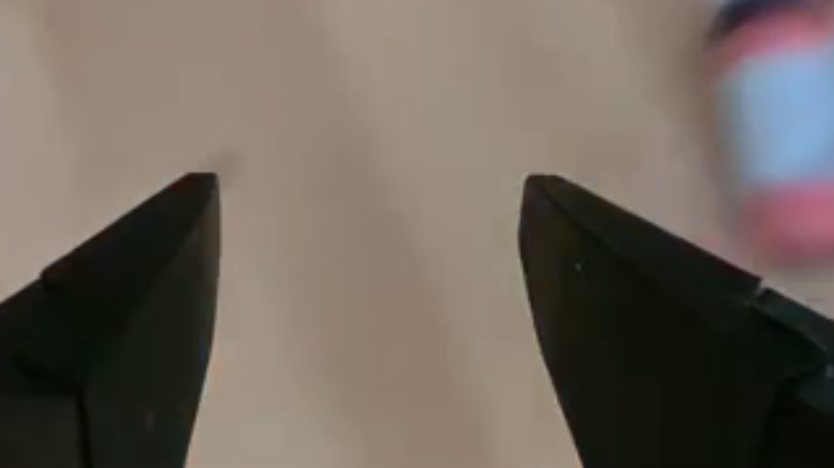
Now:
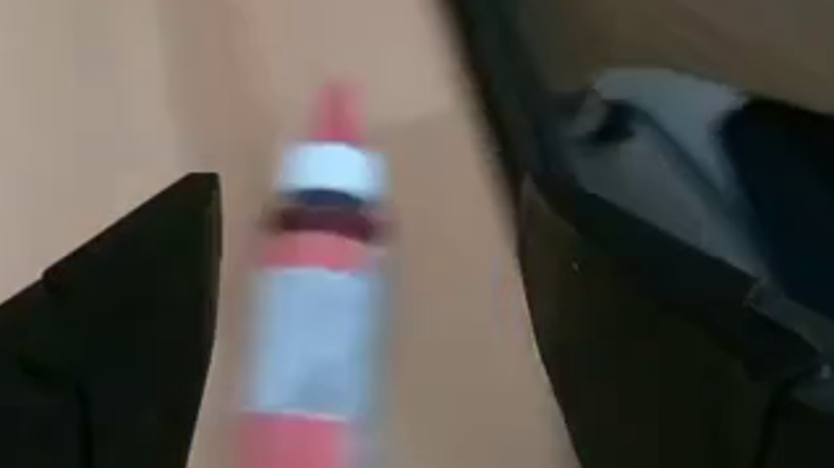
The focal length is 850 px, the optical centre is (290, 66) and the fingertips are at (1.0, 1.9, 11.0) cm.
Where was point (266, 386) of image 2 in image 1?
[765, 164]
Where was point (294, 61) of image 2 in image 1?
out of view
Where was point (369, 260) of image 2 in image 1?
[833, 33]
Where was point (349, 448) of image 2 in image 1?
out of view
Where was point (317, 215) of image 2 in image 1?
[764, 4]
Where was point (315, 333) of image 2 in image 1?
[798, 112]
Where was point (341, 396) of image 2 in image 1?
out of view
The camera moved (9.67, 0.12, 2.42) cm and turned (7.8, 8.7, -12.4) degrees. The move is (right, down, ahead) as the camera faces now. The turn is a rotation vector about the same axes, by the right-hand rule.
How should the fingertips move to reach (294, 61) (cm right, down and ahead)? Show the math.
In image 1: out of view, so can't triangulate
Estimated depth: about 28.8 cm
Right of the camera = (x - centre x) * depth / focal length = (294 - 290) * 28.8 / 850 = 0.1 cm
Down from the camera = (y - centre y) * depth / focal length = (61 - 66) * 28.8 / 850 = -0.2 cm
Offset = (right, down, depth) - fingertips = (0.1, -0.2, 28.8) - (1.0, 1.9, 11.0) = (-0.9, -2.1, 17.8) cm
Is that point where the fingertips would close? no
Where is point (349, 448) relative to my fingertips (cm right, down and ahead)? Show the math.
In image 1: out of view, so can't triangulate
Estimated depth: about 22.0 cm
Right of the camera = (x - centre x) * depth / focal length = (349 - 290) * 22.0 / 850 = 1.5 cm
Down from the camera = (y - centre y) * depth / focal length = (448 - 66) * 22.0 / 850 = 9.9 cm
Offset = (right, down, depth) - fingertips = (1.5, 9.9, 22.0) - (1.0, 1.9, 11.0) = (0.5, 8.0, 11.0) cm
Is that point where the fingertips would close? no
